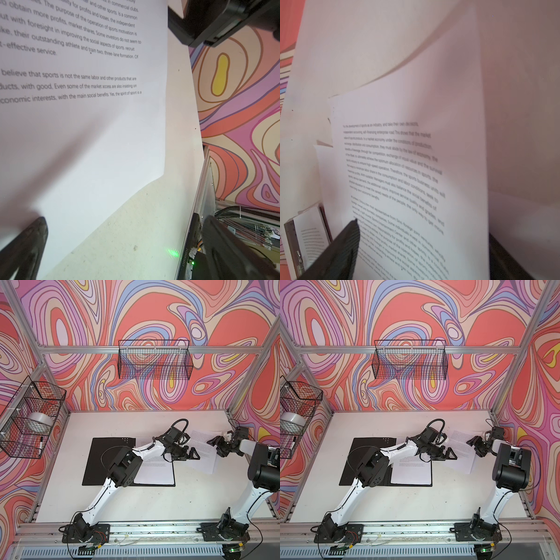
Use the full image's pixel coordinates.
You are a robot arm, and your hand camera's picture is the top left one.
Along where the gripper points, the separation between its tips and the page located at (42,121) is 2.8 cm.
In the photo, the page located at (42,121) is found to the left of the gripper.
